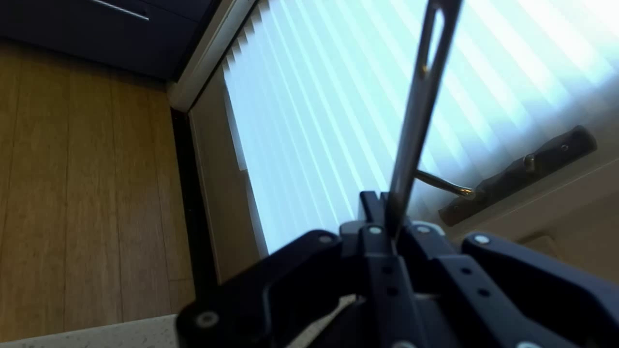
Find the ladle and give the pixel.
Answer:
(416, 111)

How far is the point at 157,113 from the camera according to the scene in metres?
1.459

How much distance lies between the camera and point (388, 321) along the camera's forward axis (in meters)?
0.075

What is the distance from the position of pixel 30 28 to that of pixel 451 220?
138.1 centimetres

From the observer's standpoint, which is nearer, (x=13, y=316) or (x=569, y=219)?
(x=569, y=219)

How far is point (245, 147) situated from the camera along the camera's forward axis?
3.696 feet

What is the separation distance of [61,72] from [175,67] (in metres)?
0.394

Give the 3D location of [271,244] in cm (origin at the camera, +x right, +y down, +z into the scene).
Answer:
(-11.3, 19.0, 96.8)

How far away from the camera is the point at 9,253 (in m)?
0.926

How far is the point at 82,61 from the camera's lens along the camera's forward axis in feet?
4.492

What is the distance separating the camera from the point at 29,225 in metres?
0.985

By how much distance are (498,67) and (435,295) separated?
0.572 meters

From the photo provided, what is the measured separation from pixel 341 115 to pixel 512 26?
372mm

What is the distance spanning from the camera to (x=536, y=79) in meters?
0.522

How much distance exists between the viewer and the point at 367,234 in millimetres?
124

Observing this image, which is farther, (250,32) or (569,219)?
(250,32)

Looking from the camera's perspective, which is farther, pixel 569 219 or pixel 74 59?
pixel 74 59

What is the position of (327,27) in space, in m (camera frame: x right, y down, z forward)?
(0.037, -0.373, 0.894)
